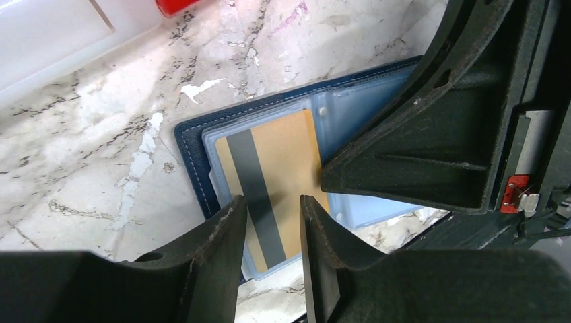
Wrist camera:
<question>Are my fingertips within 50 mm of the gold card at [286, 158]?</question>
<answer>Yes</answer>
